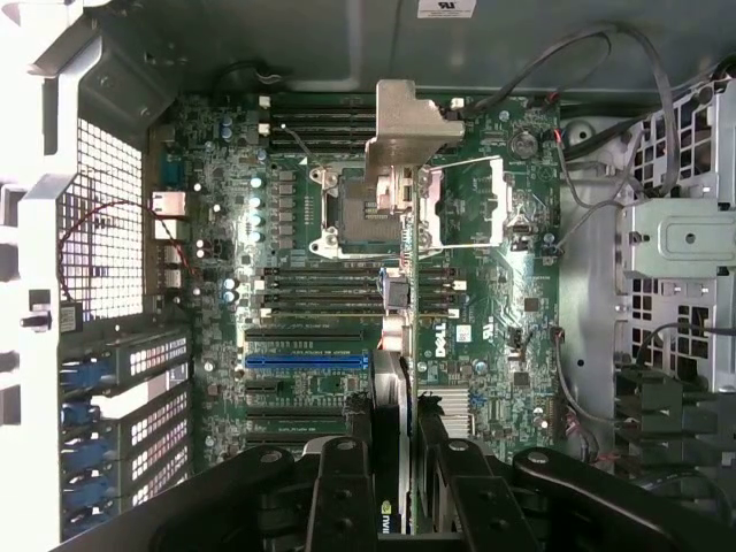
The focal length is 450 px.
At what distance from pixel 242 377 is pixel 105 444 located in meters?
0.120

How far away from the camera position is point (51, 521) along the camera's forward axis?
202mm

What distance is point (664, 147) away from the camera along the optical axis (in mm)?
325

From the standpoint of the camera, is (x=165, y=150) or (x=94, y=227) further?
(x=165, y=150)

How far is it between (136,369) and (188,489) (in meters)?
0.201

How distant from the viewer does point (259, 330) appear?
1.136 feet

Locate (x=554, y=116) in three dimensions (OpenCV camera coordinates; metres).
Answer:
(0.146, -0.128, 0.350)

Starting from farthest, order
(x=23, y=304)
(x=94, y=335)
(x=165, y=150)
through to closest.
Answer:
(x=165, y=150) > (x=94, y=335) > (x=23, y=304)

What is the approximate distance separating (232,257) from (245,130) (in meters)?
0.098

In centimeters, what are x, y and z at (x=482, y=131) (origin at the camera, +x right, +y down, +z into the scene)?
(8.9, -11.6, 35.0)

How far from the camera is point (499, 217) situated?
302 mm

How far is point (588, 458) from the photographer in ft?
1.147

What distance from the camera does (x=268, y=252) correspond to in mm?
350

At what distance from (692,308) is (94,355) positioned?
366 mm

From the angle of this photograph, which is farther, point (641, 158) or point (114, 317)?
point (641, 158)

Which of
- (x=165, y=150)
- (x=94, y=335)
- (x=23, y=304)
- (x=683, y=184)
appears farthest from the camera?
(x=165, y=150)

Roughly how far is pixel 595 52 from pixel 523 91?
0.215 ft

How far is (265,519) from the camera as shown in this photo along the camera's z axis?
95 mm

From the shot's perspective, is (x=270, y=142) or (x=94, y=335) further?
(x=270, y=142)

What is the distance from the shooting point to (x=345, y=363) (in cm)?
34.3

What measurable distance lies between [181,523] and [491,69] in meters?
0.324

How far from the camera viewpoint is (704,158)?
0.289 metres

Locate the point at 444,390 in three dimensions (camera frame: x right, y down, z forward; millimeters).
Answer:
(59, 83, 346)
